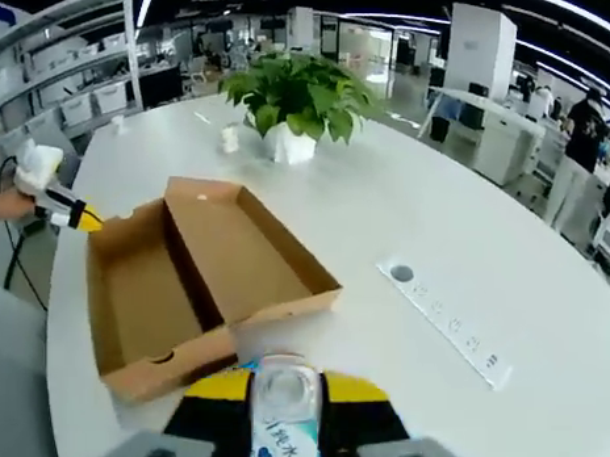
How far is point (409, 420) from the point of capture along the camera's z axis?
253 mm

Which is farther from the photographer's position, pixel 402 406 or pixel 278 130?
pixel 278 130

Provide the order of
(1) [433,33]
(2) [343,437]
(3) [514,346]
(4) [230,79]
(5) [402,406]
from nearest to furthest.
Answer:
(2) [343,437] → (5) [402,406] → (3) [514,346] → (4) [230,79] → (1) [433,33]

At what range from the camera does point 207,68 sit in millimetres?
4656

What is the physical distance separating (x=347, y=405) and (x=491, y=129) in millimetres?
3209

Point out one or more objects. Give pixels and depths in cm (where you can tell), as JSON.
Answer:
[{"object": "white power strip", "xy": [446, 326], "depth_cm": 36.0}, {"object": "plant", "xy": [301, 103], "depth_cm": 59.8}, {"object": "table", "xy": [538, 300]}, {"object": "shoe box", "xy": [189, 280]}, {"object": "soft pack", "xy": [285, 451], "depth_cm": 20.3}]

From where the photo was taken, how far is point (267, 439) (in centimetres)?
21.1

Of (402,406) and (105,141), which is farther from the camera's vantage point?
(105,141)

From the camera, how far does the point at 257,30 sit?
5276 mm

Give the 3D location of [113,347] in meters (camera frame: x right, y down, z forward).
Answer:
(-0.245, 0.152, 0.270)

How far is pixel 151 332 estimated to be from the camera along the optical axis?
1.066 feet

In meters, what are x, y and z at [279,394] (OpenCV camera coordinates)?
(-0.010, 0.067, 0.098)

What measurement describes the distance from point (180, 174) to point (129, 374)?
1.932 ft

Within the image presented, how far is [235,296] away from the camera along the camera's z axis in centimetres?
30.7

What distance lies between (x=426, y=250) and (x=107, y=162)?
1.01m

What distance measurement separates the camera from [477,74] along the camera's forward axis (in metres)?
3.75

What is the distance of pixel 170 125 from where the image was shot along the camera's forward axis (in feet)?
3.47

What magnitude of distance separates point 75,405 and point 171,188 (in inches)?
15.17
